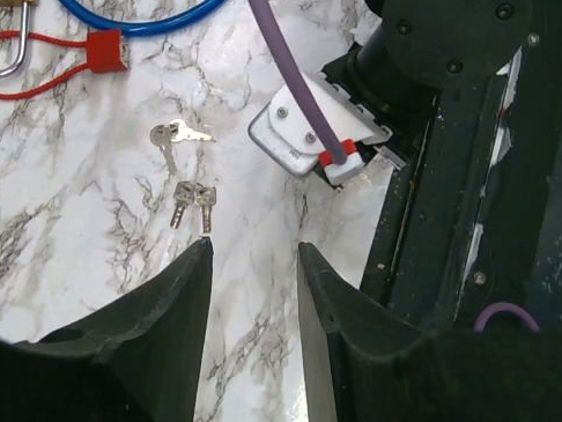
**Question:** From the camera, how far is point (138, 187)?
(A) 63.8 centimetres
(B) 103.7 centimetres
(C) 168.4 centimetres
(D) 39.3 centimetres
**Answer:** (D)

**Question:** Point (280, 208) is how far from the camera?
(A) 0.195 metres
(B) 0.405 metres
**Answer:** (B)

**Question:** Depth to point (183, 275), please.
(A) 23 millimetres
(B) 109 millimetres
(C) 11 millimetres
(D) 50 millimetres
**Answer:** (B)

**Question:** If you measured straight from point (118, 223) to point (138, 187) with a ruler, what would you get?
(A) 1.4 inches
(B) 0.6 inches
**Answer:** (A)

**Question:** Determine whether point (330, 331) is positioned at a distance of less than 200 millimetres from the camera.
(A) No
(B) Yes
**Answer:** (B)

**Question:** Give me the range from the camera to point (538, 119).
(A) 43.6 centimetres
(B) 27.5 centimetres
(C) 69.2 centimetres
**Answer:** (A)

